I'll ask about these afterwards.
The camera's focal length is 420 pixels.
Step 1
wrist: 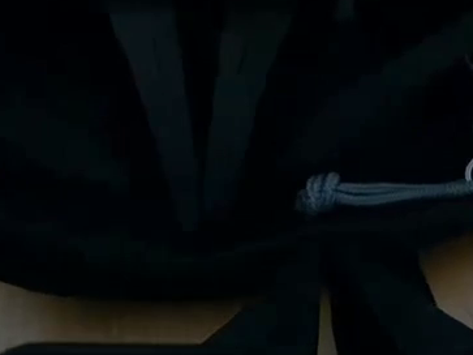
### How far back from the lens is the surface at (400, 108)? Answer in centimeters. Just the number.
12.8

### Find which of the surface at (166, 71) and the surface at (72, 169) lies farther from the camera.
surface at (72, 169)

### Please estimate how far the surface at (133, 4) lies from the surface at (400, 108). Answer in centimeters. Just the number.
8.2

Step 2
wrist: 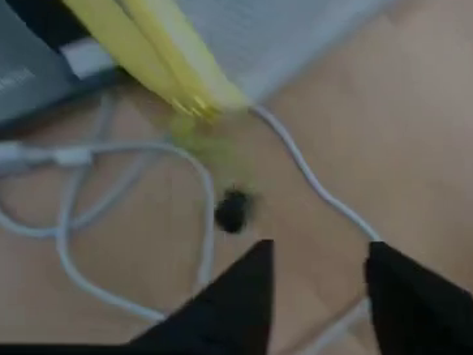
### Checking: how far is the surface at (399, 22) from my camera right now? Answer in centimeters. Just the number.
22.6

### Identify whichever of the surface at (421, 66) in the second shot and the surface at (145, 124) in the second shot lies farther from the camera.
surface at (421, 66) in the second shot

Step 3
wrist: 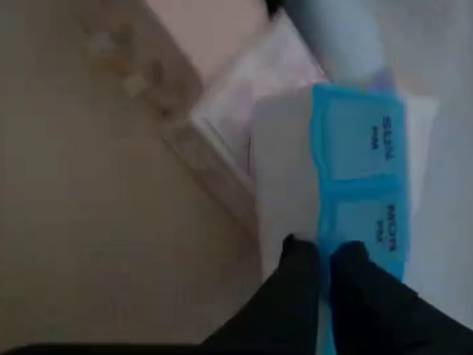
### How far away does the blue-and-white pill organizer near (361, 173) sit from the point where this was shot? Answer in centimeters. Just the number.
10.8

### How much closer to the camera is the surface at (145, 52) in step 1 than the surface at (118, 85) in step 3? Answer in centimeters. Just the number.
2.7

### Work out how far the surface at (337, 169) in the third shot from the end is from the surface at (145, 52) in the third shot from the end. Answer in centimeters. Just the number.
6.3

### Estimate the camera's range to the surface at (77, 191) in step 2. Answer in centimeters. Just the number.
19.0

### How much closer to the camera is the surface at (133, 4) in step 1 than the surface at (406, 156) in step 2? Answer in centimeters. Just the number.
11.5

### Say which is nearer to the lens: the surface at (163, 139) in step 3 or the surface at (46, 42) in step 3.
surface at (46, 42) in step 3

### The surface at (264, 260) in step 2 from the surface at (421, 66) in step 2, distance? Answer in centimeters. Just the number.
18.5

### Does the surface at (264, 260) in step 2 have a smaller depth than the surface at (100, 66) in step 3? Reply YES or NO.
YES

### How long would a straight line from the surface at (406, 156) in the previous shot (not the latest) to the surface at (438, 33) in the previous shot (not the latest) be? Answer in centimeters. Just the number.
7.3

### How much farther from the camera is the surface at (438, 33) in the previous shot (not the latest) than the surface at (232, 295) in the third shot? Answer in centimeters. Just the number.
7.5

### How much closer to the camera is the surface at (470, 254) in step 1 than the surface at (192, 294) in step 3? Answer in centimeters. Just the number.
2.4

